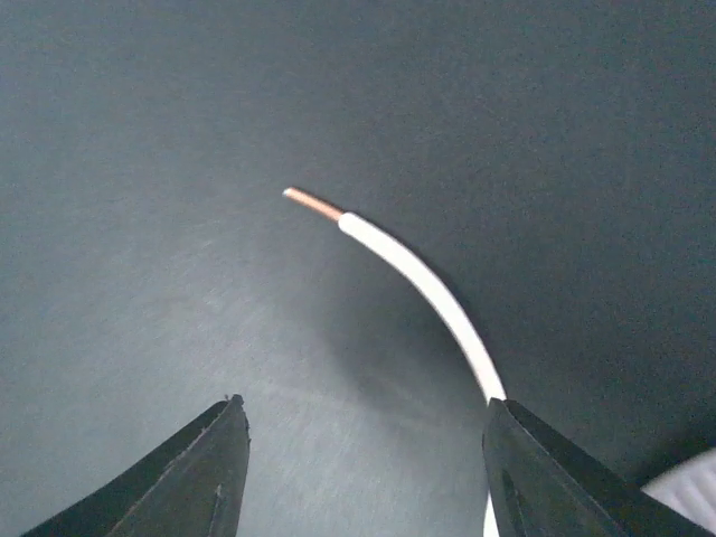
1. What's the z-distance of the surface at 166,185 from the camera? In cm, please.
13.4
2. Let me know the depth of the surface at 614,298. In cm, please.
11.8
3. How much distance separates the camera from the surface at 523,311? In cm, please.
12.2
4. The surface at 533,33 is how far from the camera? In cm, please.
11.6
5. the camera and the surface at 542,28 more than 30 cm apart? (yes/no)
No
